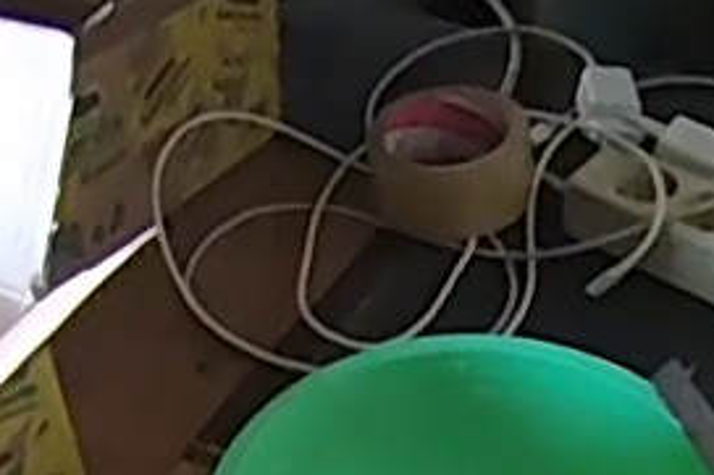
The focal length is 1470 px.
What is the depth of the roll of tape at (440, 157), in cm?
90.4
